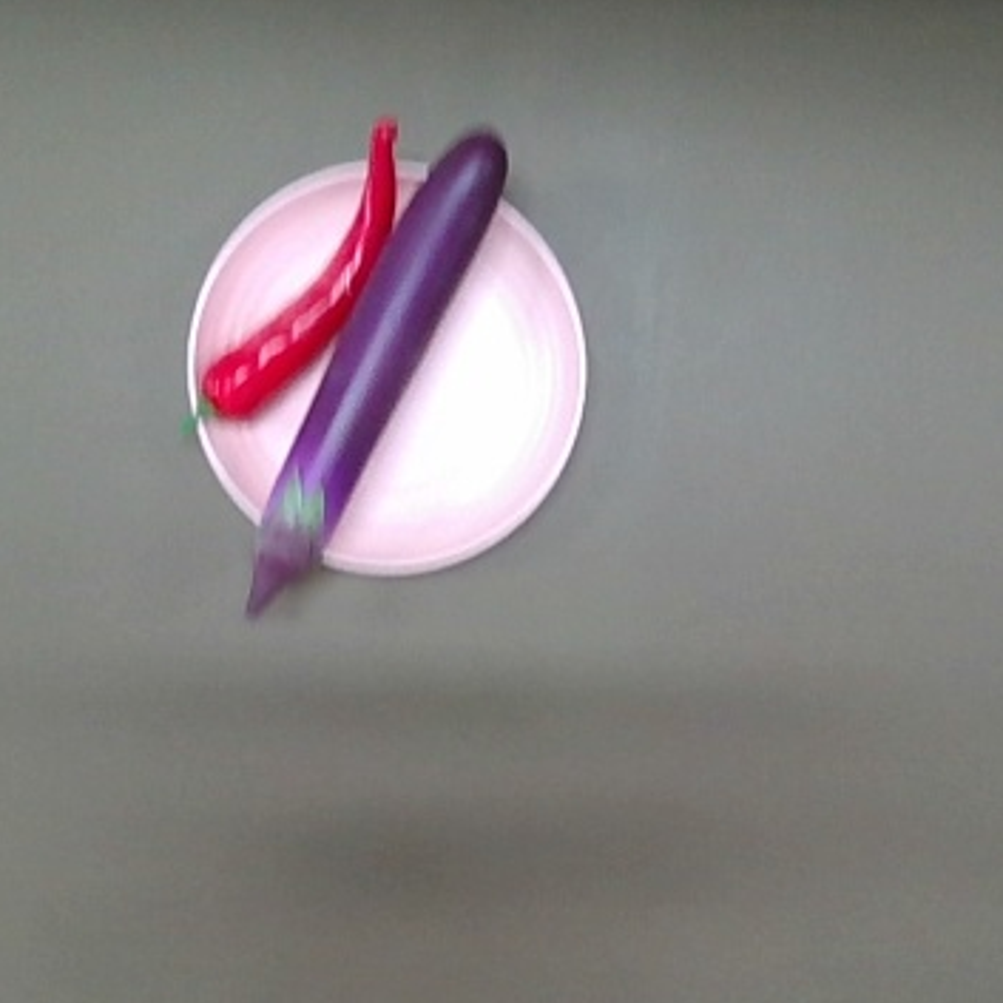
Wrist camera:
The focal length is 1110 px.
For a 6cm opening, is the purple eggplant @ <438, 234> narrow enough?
Yep

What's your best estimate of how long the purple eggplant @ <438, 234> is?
About 26.4cm

